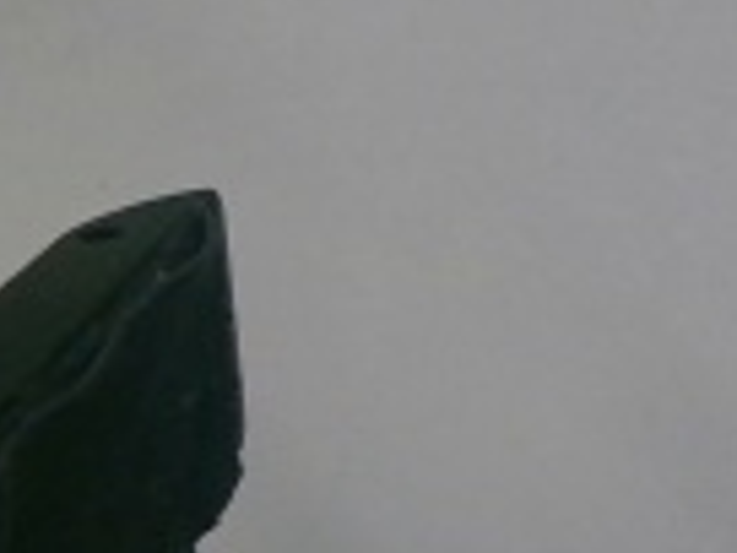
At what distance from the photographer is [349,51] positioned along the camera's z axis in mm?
254

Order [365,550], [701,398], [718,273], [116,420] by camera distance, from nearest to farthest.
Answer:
[116,420], [365,550], [701,398], [718,273]

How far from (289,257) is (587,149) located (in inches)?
2.68

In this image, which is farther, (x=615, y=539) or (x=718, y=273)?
(x=718, y=273)

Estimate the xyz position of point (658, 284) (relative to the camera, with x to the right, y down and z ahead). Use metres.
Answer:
(0.054, 0.002, 0.216)

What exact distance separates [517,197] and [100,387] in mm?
158

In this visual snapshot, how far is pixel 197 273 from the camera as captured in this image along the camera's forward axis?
9.3 cm

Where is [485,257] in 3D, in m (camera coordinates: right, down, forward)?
(0.022, -0.003, 0.217)

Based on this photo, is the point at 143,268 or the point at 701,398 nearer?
the point at 143,268

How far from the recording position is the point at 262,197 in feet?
0.726

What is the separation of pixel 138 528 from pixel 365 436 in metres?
0.107

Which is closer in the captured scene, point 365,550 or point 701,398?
point 365,550

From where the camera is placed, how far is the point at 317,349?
20.0cm

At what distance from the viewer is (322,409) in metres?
0.192

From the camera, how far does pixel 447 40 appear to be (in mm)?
260

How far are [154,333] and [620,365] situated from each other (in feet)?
0.430

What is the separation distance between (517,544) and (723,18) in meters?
0.160

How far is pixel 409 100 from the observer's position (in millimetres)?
245

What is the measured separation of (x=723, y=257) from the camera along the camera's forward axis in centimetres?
22.3

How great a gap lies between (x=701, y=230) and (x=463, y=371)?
6.3 centimetres

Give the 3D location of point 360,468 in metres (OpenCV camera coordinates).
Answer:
(0.000, 0.029, 0.185)

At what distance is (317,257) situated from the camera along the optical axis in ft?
0.700

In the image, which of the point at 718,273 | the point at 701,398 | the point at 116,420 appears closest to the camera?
the point at 116,420
